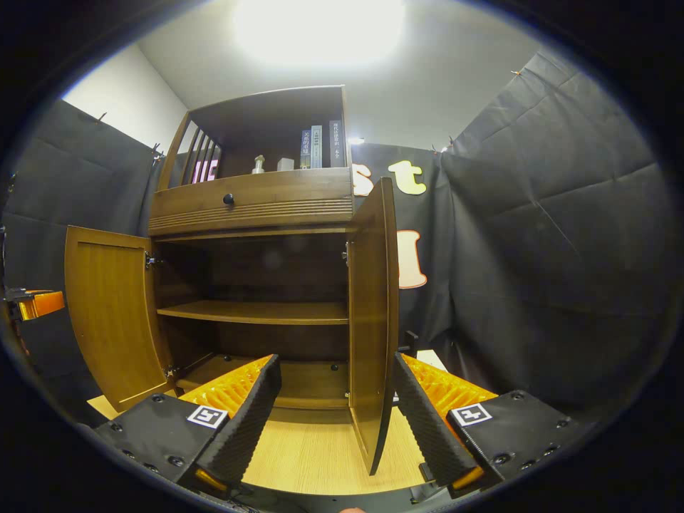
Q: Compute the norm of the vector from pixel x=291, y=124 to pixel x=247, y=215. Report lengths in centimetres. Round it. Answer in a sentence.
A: The vector from pixel x=291, y=124 to pixel x=247, y=215 has a length of 58 centimetres.
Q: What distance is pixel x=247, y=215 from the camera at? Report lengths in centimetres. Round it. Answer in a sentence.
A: Measured from the camera, pixel x=247, y=215 is 50 centimetres away.
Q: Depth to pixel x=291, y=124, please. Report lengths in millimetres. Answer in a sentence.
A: Seen from the camera, pixel x=291, y=124 lies at a depth of 780 millimetres.
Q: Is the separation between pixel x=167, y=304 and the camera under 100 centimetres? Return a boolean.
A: True
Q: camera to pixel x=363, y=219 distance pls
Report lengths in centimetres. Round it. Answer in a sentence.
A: The range from the camera to pixel x=363, y=219 is 31 centimetres.
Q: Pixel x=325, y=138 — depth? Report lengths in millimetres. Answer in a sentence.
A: The z-distance from the camera to pixel x=325, y=138 is 699 millimetres.
